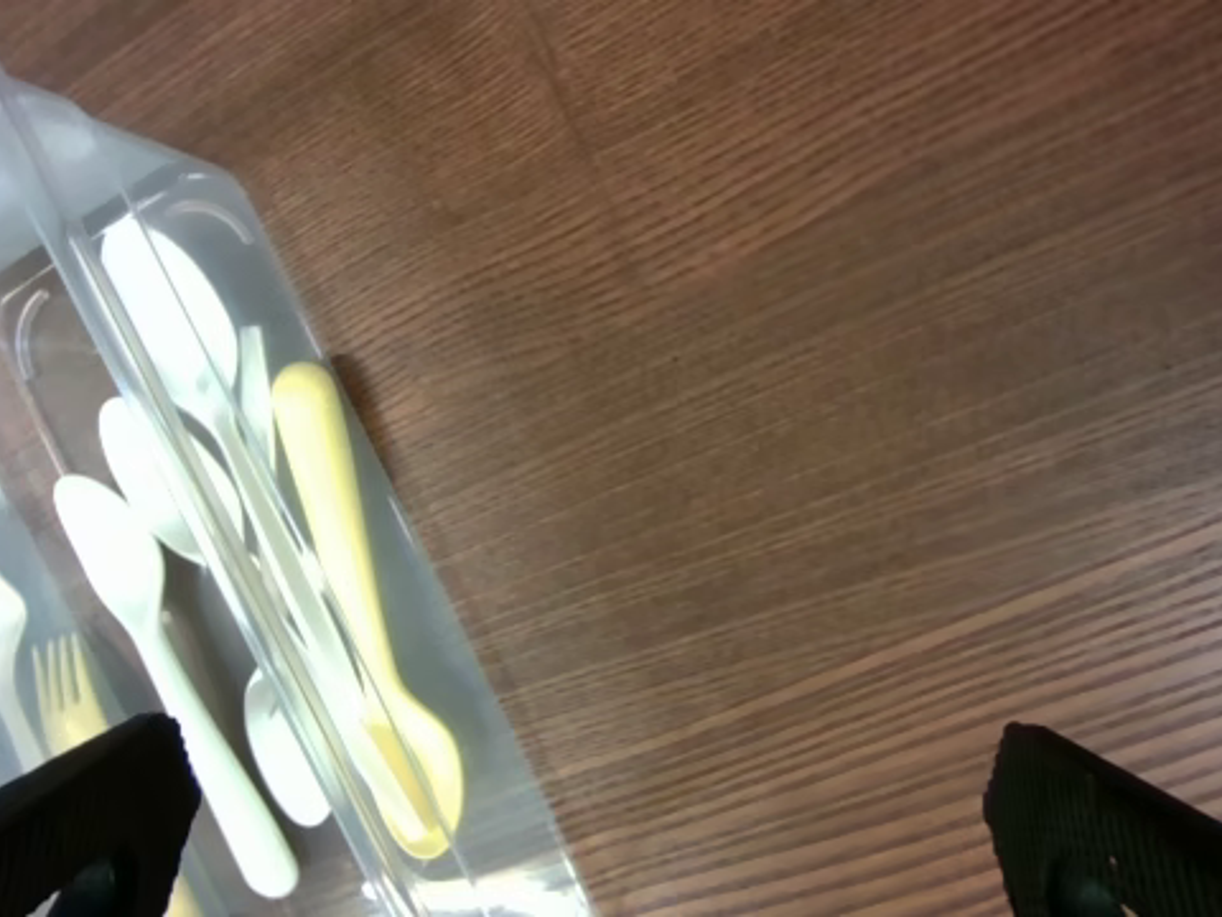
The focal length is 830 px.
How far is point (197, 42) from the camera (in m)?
0.254
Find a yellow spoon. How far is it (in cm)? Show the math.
Pixel: (309, 411)
Edge pixels: (305, 364), (441, 852)
Size in the image = √((441 − 305)² + (852 − 364)²) = 507 px
True size ≈ 15.7 cm
Depth = focal length × true size / size in the image = 830 × 15.7 / 507 = 25.7 cm
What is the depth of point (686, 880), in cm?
26.1
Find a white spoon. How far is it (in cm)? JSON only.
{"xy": [118, 551], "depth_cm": 26.8}
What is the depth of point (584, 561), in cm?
25.3
